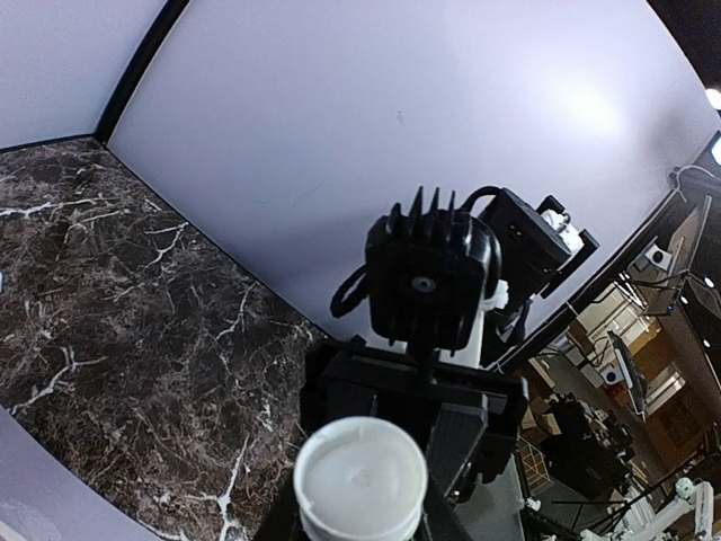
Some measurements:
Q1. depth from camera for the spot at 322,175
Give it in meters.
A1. 0.700 meters

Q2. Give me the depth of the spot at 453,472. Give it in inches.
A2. 4.8 inches

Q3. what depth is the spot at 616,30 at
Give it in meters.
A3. 0.506 meters

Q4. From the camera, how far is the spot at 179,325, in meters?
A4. 0.497 meters

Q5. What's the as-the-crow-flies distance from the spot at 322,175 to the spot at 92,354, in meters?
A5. 0.494 meters

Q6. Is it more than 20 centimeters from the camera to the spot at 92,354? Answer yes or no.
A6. Yes

